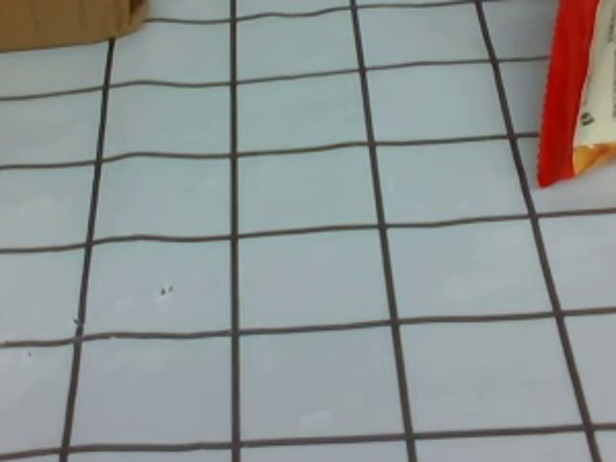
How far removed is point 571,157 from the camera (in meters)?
0.411

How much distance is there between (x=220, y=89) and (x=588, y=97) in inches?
5.32

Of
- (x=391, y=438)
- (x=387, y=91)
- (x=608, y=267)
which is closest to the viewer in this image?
(x=391, y=438)

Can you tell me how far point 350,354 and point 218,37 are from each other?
16.2cm

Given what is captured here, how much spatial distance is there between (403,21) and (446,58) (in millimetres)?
28

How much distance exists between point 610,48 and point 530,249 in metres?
0.071

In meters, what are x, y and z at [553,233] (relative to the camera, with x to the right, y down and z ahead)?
(0.080, 0.000, 0.413)

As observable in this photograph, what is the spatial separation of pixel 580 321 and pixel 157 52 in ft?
0.640

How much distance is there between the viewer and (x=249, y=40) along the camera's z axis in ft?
1.592

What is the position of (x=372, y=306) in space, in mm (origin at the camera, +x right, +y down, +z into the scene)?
(20, 24, 393)

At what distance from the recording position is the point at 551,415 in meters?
0.366

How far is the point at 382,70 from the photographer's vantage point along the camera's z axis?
470mm

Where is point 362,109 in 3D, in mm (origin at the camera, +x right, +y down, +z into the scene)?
(20, -44, 456)

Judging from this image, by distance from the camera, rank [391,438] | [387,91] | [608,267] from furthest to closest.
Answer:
1. [387,91]
2. [608,267]
3. [391,438]

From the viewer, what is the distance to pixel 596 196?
424 millimetres

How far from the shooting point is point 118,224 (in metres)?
0.419

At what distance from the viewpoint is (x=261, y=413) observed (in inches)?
14.45

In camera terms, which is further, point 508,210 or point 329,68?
point 329,68

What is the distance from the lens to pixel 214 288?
399mm

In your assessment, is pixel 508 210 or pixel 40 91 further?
pixel 40 91

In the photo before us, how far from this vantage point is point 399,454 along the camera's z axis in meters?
0.358

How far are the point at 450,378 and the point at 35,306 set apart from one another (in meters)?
0.132

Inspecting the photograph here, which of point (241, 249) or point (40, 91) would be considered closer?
point (241, 249)
